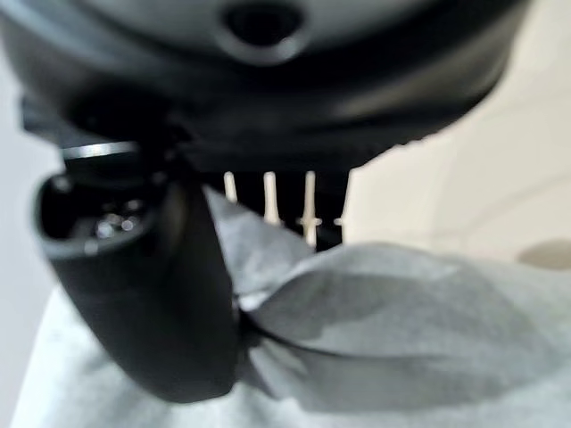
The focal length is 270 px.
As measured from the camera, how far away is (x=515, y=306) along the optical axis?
131mm

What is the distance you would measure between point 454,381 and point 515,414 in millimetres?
27

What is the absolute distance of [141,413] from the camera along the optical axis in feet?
0.42

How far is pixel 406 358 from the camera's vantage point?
12.5 centimetres

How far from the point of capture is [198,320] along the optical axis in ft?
0.25

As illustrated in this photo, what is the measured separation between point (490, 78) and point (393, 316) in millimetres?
106

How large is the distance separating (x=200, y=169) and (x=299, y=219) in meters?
0.09

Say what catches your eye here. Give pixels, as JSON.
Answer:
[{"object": "fabric", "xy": [393, 321]}]

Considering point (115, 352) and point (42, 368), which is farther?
point (42, 368)

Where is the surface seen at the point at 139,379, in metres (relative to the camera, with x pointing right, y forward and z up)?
(-0.043, 0.080, -0.047)

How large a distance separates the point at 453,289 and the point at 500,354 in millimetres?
33

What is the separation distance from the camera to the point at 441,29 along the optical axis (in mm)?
42

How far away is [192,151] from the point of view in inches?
2.37

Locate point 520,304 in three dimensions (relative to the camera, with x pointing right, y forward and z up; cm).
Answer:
(11.5, 13.1, -4.0)

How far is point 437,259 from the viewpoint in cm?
13.9

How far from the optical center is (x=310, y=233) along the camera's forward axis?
0.15 metres

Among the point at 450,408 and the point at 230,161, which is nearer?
the point at 230,161
